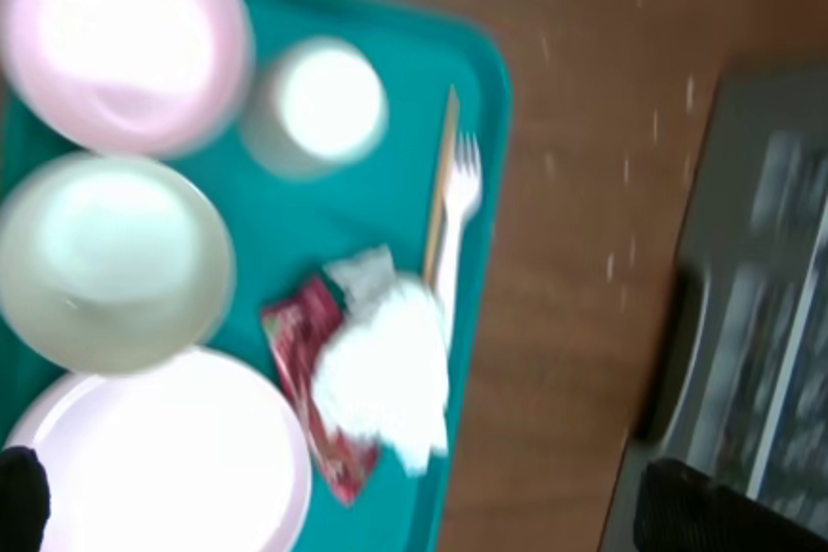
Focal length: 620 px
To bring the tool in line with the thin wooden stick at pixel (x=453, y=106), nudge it right.
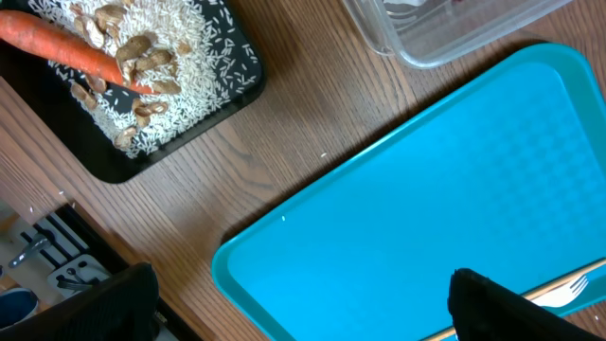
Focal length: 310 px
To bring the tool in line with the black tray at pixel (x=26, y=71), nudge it left.
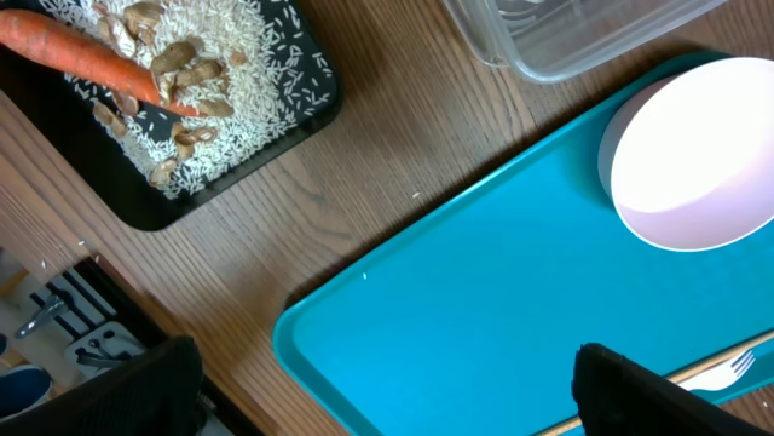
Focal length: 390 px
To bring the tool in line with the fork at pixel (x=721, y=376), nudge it right.
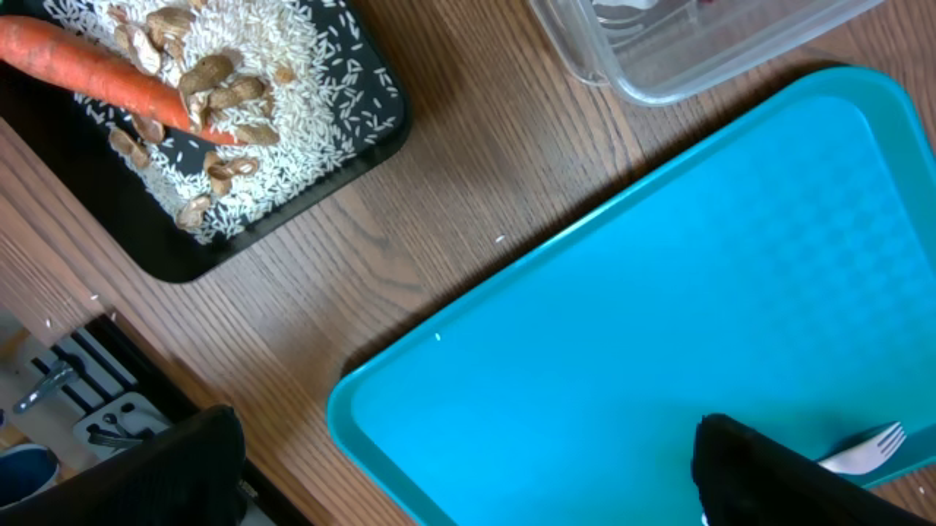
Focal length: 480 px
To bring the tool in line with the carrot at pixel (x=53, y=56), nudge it left.
